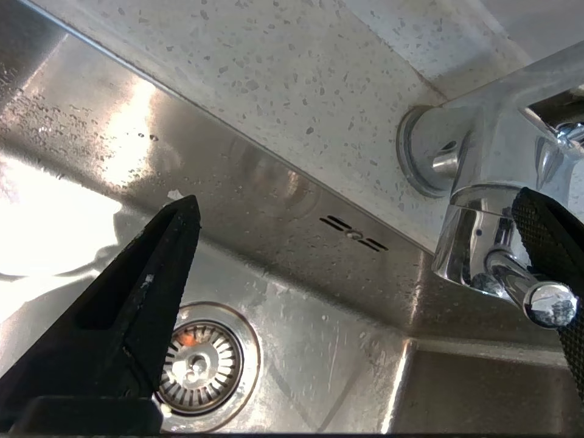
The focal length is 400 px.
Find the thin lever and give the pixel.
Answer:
(531, 292)

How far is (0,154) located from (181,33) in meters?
0.222

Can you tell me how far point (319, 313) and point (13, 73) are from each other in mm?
330

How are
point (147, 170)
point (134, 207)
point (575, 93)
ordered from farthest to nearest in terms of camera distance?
point (134, 207), point (147, 170), point (575, 93)

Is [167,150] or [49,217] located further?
[49,217]

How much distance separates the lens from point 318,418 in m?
0.419

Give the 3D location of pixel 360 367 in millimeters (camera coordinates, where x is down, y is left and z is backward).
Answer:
(172, -79, -446)

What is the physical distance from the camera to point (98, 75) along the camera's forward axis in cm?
18.4

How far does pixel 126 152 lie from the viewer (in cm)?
25.7

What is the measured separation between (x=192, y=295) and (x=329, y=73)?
0.250 metres

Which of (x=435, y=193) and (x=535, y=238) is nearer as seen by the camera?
(x=535, y=238)

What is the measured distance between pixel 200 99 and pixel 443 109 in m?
0.130

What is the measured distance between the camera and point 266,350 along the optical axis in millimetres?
402

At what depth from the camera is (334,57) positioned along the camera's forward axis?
214mm

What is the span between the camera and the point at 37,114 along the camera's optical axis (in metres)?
0.247

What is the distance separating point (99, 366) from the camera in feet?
0.223

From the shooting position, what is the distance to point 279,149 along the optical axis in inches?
7.70

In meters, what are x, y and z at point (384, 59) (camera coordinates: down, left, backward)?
(-0.093, -0.054, -0.228)
